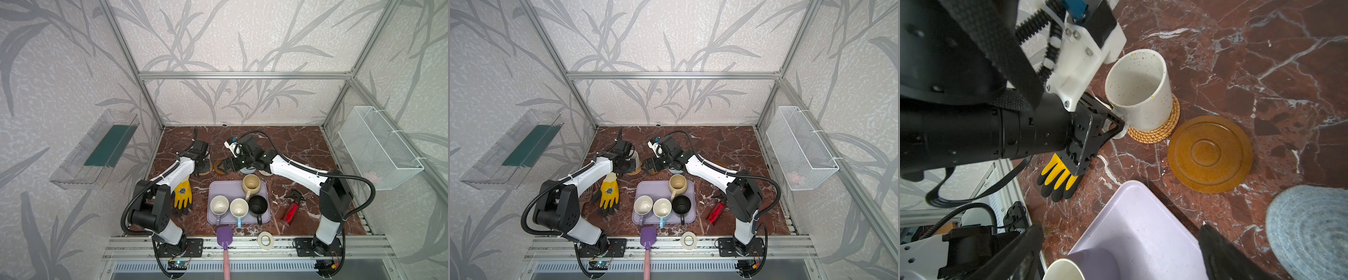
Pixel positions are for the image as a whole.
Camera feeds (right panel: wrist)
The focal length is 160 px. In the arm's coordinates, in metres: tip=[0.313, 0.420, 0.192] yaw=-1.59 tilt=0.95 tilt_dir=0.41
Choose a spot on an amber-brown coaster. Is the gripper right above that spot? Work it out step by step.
Amber-brown coaster: pixel (1210, 154)
Spot straight below the gripper: (1174, 215)
Offset right in the picture ≈ 0.062 m
Offset up in the picture ≈ 0.078 m
Picture right, in the arm's axes = (cos(yaw), sin(yaw)) = (cos(-1.59), sin(-1.59)) = (-0.019, -1.000)
Picture up, in the arm's axes = (-sin(yaw), cos(yaw)) = (1.000, -0.019)
Move = offset right · picture right + offset up · picture up = 0.062 · (-0.019, -1.000) + 0.078 · (1.000, -0.019) = (0.077, -0.063) m
Goal = tip + move = (0.313, 0.420) + (0.077, -0.063) = (0.390, 0.357) m
Length of the move = √(0.077² + (-0.063)²) = 0.099 m
Lined up (within 0.02 m)? 0.099 ≥ 0.02, so no
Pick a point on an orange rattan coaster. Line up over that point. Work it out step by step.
Orange rattan coaster: pixel (1156, 133)
Spot straight below the gripper: (1174, 215)
Offset right in the picture ≈ -0.014 m
Offset up in the picture ≈ 0.125 m
Picture right, in the arm's axes = (cos(yaw), sin(yaw)) = (cos(-1.59), sin(-1.59)) = (-0.019, -1.000)
Picture up, in the arm's axes = (-sin(yaw), cos(yaw)) = (1.000, -0.019)
Move = offset right · picture right + offset up · picture up = -0.014 · (-0.019, -1.000) + 0.125 · (1.000, -0.019) = (0.125, 0.012) m
Goal = tip + move = (0.313, 0.420) + (0.125, 0.012) = (0.438, 0.432) m
Length of the move = √(0.125² + 0.012²) = 0.126 m
Lined up already (within 0.02 m)? 0.126 ≥ 0.02, so no
